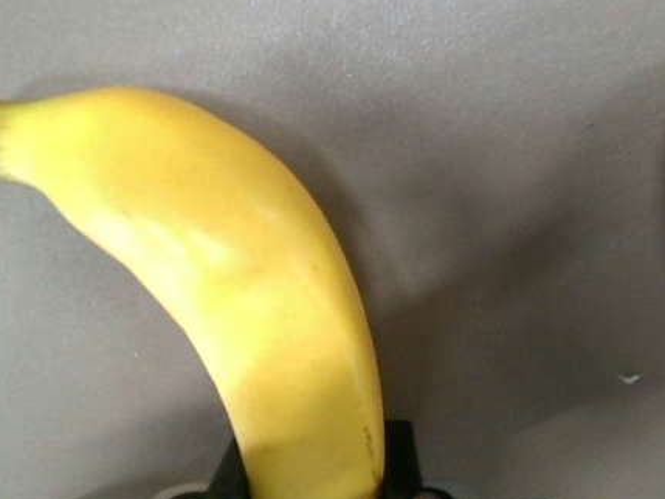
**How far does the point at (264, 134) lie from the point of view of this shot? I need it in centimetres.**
14.3 centimetres

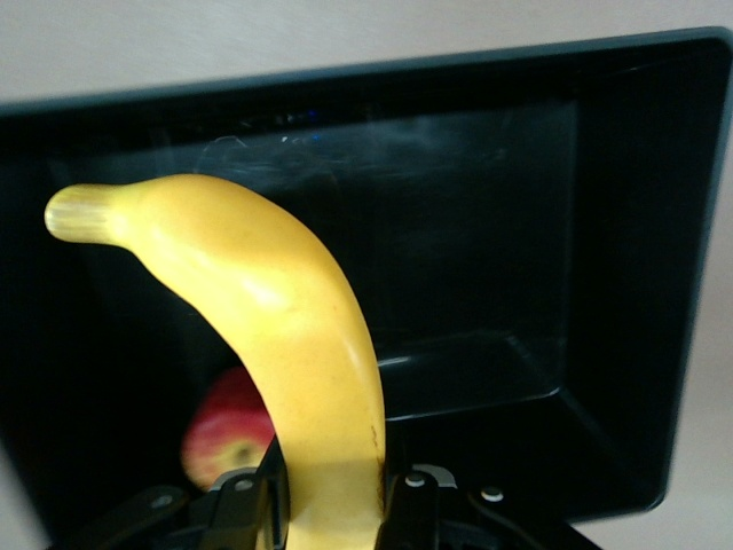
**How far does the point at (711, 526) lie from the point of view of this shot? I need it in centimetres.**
41.7 centimetres

